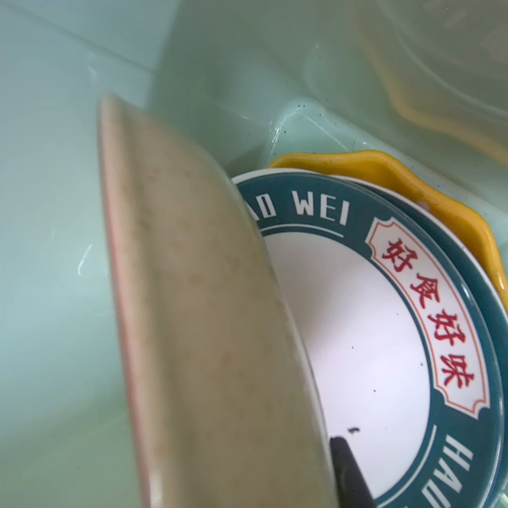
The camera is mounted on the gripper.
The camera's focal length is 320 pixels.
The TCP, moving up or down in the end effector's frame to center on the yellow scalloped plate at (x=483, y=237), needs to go 0.042m up.
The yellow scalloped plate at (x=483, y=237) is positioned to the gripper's right.
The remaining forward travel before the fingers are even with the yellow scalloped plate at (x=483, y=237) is 0.057m.
